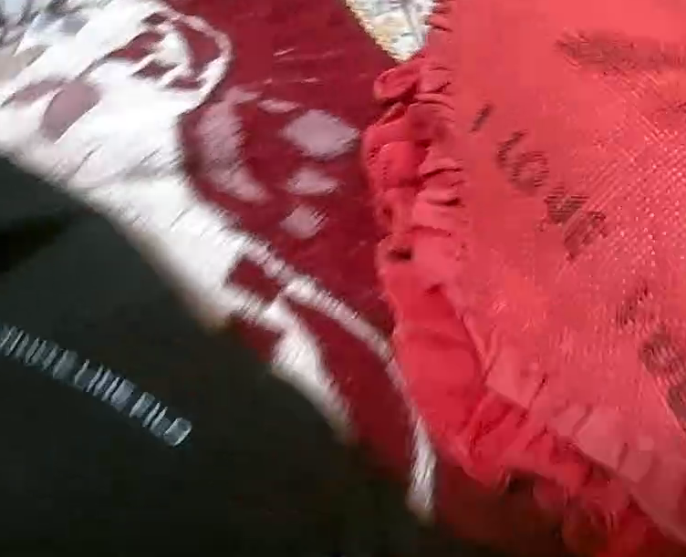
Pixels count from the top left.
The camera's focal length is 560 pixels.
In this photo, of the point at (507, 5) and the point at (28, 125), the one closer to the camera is the point at (507, 5).
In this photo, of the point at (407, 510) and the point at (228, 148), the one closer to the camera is the point at (407, 510).
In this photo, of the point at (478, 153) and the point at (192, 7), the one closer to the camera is the point at (478, 153).
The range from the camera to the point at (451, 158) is 8.5 in.
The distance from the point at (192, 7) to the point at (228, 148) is 7.3 in.
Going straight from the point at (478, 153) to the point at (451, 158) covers 0.7 in.
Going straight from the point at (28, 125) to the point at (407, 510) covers 10.3 in.
